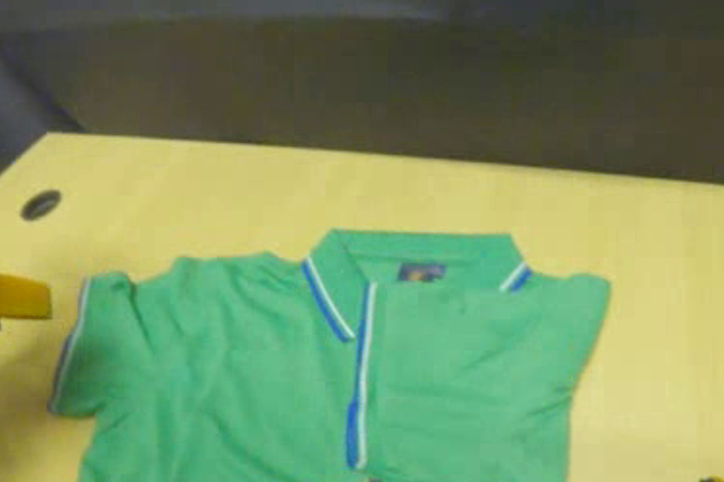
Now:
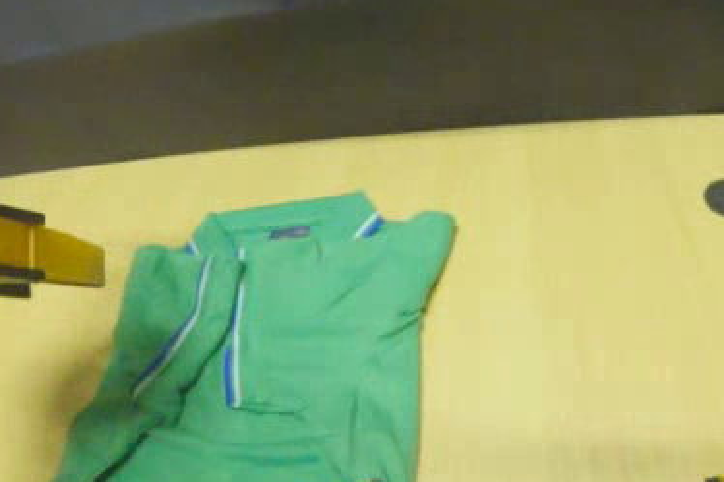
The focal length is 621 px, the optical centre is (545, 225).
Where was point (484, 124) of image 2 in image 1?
[640, 172]
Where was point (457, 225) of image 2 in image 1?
[612, 291]
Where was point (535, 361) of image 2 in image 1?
[687, 459]
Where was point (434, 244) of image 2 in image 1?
[588, 312]
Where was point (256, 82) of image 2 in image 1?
[403, 90]
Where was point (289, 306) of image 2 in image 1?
[423, 360]
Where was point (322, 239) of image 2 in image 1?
[465, 286]
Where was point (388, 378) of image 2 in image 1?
[533, 461]
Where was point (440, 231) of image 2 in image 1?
[595, 297]
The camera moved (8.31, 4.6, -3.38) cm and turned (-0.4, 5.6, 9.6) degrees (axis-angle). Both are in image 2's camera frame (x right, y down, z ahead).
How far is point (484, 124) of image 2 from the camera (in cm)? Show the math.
In image 1: (640, 172)
Lens distortion: too large to triangulate
Depth ≈ 62.1 cm
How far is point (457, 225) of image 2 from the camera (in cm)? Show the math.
In image 1: (612, 291)
Lens distortion: too large to triangulate
Depth ≈ 50.3 cm
